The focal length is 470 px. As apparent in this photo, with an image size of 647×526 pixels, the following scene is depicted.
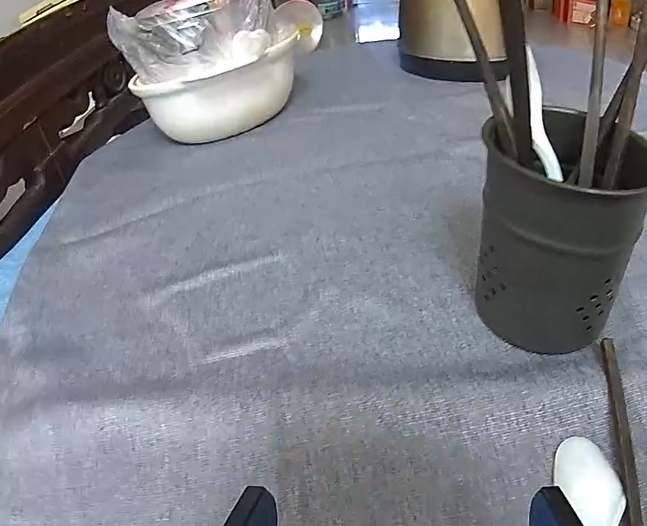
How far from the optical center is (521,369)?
20.9 centimetres

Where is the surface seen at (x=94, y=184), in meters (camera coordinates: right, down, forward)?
(-0.250, -0.096, 0.463)

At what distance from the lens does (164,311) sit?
28.7 cm

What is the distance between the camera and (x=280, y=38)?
43.3 centimetres

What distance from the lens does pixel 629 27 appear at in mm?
3178

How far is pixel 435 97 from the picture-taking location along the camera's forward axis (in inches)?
18.54

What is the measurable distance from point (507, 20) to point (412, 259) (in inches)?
6.80

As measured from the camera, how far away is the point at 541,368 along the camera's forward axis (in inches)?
8.17

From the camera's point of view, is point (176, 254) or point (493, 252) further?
point (176, 254)

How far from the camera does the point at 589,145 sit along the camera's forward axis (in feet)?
0.617

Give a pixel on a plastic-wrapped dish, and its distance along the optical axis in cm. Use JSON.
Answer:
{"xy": [186, 33], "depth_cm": 38.8}

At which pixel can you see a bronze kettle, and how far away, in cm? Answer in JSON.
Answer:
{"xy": [432, 17], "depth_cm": 47.2}

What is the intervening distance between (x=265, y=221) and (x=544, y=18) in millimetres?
4015

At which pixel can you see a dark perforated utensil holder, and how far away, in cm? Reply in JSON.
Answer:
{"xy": [561, 248], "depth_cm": 17.0}

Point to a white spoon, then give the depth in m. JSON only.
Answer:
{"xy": [591, 492], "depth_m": 0.153}

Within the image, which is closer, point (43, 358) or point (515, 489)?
point (515, 489)

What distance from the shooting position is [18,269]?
37.8cm

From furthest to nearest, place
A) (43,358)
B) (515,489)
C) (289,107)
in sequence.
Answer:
(289,107), (43,358), (515,489)

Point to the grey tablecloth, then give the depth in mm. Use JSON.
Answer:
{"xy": [287, 347], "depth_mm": 246}

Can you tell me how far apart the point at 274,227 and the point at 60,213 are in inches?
10.49

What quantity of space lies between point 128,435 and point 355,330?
136mm

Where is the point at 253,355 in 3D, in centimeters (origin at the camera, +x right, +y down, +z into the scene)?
(-3.8, 4.9, 24.7)
